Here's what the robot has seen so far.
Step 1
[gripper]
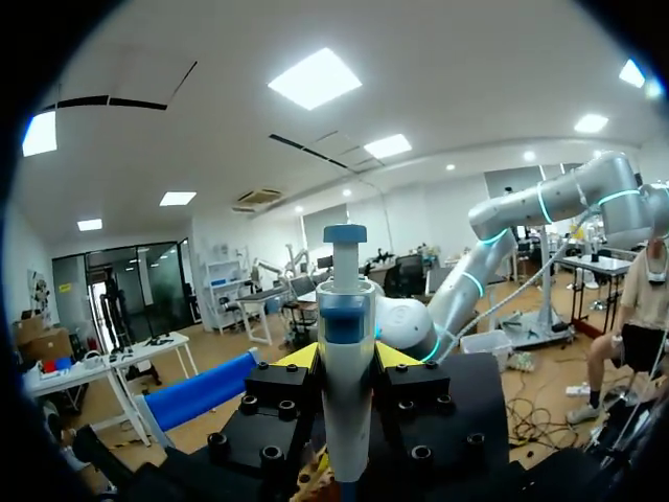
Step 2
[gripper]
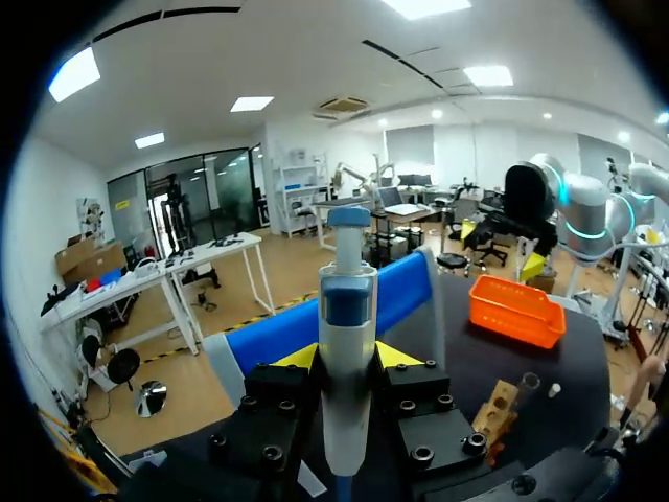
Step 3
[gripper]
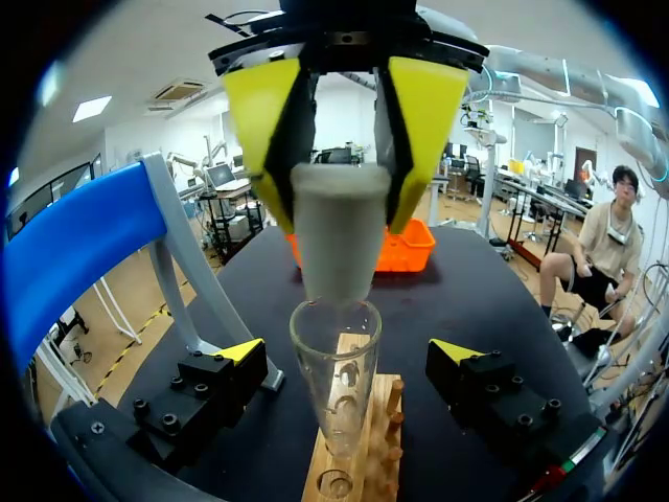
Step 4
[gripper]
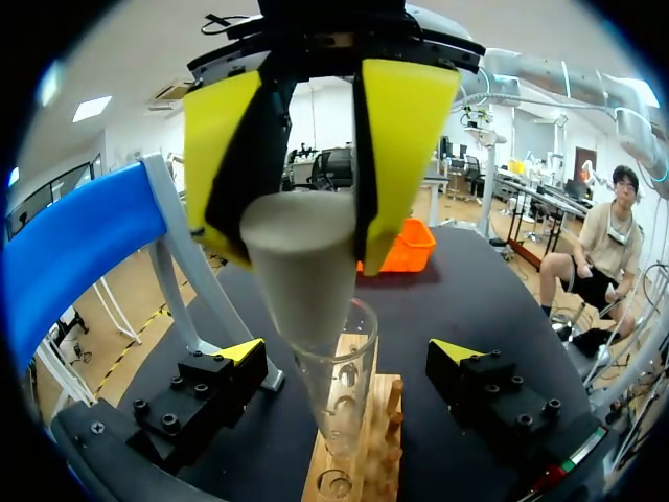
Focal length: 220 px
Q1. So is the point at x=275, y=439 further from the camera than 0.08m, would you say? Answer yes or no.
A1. Yes.

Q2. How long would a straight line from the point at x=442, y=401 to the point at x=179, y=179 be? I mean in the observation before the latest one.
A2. Around 5.61m, point to point.

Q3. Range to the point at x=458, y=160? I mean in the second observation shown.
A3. Roughly 4.39m.

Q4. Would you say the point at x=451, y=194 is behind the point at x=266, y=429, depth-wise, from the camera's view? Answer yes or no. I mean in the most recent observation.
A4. Yes.

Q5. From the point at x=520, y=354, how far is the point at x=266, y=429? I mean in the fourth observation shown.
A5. Roughly 0.36m.

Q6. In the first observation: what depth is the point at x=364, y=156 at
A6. It's 3.25m away.

